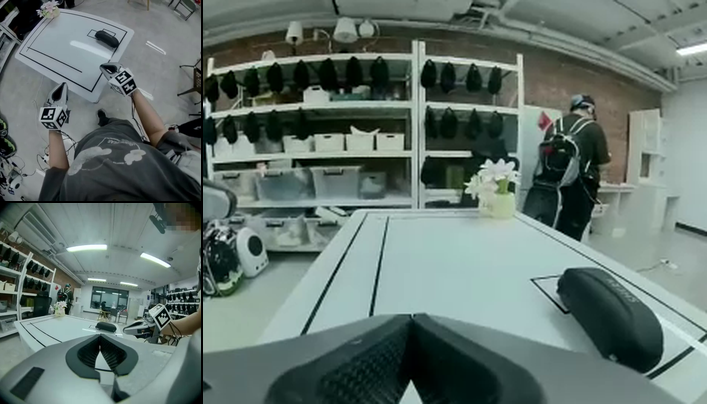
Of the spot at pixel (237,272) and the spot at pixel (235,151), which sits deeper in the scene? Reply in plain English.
The spot at pixel (235,151) is more distant.

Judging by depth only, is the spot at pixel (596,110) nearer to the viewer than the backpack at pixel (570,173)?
No

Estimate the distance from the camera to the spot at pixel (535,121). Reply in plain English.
About 225 centimeters from the camera.

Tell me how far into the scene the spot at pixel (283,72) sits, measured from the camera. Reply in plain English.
Its depth is about 153 centimeters.

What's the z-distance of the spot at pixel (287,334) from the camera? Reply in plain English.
It's roughly 20 centimeters from the lens.

